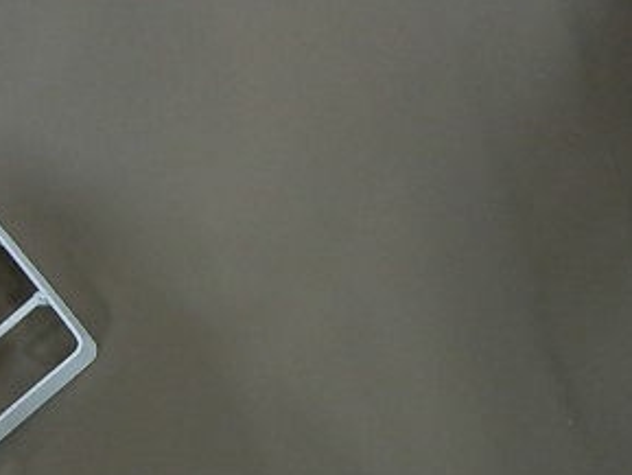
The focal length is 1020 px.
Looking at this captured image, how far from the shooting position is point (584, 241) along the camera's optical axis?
1.184ft

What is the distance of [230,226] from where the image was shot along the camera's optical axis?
0.385 m

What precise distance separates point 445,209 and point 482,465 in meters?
0.094

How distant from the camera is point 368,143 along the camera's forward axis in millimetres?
385

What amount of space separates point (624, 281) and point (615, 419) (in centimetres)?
4.9

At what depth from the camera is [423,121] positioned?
38.4 centimetres

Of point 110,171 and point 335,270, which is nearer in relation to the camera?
point 335,270

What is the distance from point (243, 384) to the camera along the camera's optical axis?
1.206ft

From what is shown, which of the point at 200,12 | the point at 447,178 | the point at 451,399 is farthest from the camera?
the point at 200,12

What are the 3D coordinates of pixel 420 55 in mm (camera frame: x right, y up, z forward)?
(40, 70, 391)

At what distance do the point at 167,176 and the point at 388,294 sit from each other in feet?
0.319

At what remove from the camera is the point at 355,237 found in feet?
1.232

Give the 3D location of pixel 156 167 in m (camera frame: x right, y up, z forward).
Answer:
(-0.060, 0.027, 0.396)

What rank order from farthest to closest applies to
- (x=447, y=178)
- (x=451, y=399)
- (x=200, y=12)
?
(x=200, y=12) > (x=447, y=178) > (x=451, y=399)

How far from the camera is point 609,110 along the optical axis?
1.223ft

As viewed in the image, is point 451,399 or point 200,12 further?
point 200,12

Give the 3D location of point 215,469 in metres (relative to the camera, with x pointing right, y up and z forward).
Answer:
(-0.035, -0.082, 0.361)

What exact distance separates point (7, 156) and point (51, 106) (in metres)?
0.026

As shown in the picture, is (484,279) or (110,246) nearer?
(484,279)

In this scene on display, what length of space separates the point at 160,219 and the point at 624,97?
7.08 inches

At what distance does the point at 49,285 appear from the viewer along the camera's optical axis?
0.388 m

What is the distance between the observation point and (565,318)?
1.162 feet

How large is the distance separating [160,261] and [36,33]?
0.111 meters
